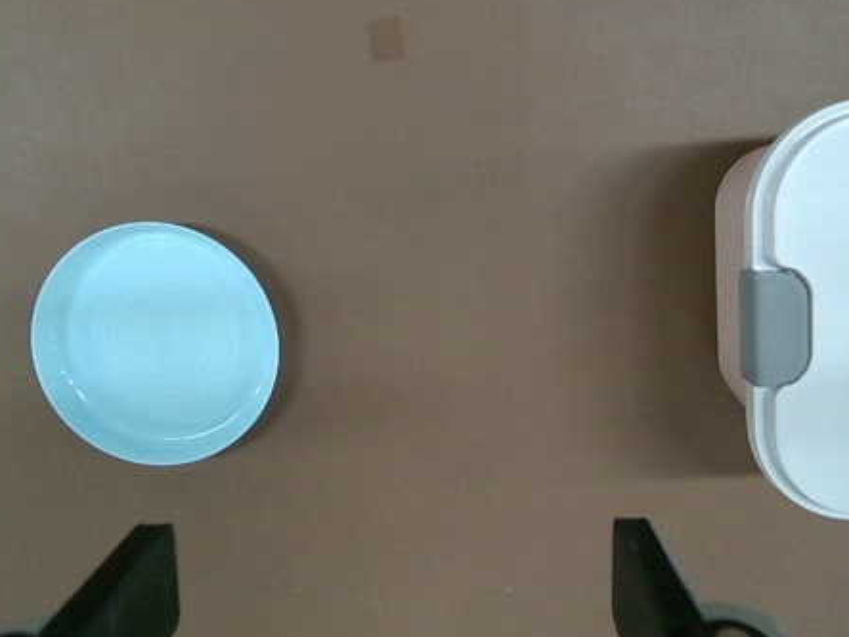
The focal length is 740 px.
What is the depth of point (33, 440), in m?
0.581
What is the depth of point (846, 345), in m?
0.401
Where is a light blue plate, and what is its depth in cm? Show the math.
Position in the image: (153, 324)
Opposite edges: (31, 343), (278, 343)
Span in pixels = 278 - 31 = 247 px
True span ≈ 18.9 cm
Depth = focal length * true span / span in pixels = 740 * 18.9 / 247 = 56.6 cm
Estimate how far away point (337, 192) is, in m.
0.548
